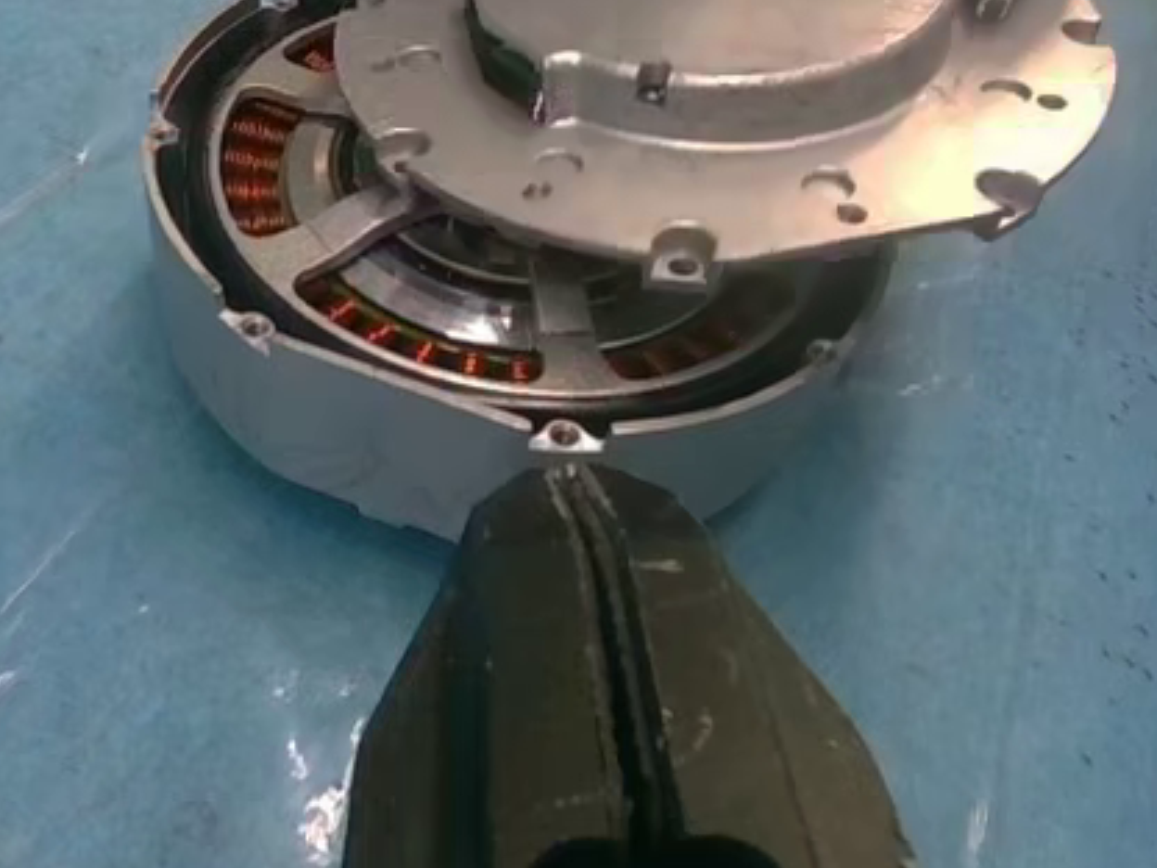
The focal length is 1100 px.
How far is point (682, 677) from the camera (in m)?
0.067
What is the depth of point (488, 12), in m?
0.120
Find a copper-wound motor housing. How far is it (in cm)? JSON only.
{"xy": [279, 324], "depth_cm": 12.0}
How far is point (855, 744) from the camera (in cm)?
6.5
